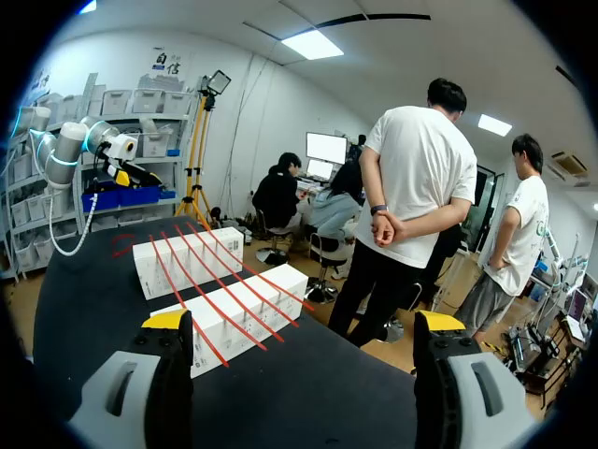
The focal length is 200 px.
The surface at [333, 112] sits 12 feet from the camera.
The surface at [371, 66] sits 6 feet from the camera.
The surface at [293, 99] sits 9 feet from the camera.
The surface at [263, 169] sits 10 feet from the camera.
